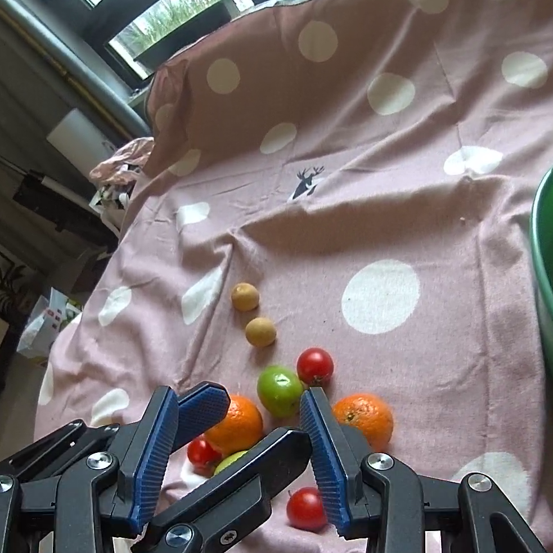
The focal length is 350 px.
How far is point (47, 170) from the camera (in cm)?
127.5
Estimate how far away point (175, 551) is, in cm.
6.2
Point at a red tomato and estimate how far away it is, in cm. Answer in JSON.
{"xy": [314, 364], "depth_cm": 24.1}
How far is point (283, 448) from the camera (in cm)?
9.2
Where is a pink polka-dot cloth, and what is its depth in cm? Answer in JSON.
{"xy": [399, 201], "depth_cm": 26.6}
